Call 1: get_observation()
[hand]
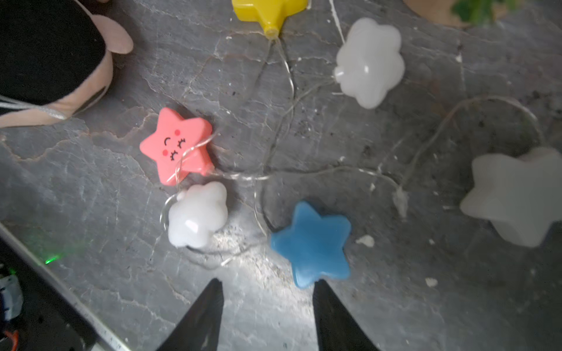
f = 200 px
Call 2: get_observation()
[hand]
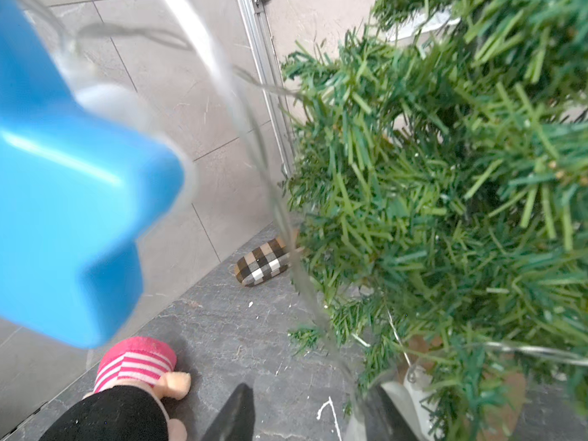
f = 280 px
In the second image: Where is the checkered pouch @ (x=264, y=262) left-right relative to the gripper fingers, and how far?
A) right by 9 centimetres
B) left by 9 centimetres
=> B) left by 9 centimetres
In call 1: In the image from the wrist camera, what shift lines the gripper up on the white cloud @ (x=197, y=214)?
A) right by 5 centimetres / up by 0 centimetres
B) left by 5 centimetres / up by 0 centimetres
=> B) left by 5 centimetres / up by 0 centimetres
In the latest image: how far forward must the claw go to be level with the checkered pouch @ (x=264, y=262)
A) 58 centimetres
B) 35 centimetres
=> B) 35 centimetres
